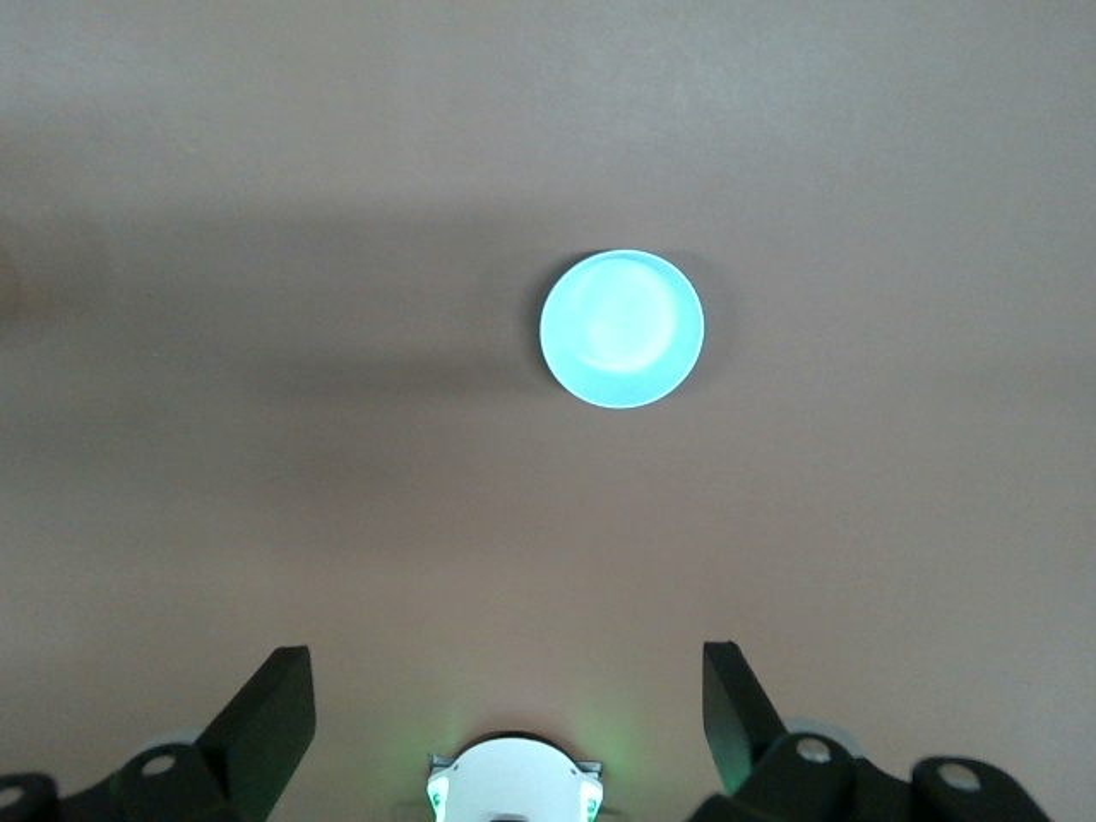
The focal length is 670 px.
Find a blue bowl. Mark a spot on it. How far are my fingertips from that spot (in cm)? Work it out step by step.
Where the fingertips would meet: pixel (508, 655), depth ~ 16.4 cm
Blue bowl: pixel (622, 317), depth ~ 51.9 cm
Forward = object depth - fingertip depth = 51.9 - 16.4 = 35.5 cm
Right of the fingertips ~ 6.6 cm
Down from the fingertips ~ -13.5 cm
Total distance = sqrt(forward**2 + right**2 + down**2) = sqrt(35.5**2 + 6.6**2 + (-13.5)**2) = 38.5 cm
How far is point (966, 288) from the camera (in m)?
0.508
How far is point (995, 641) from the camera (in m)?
0.633
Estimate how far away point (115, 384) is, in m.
0.558
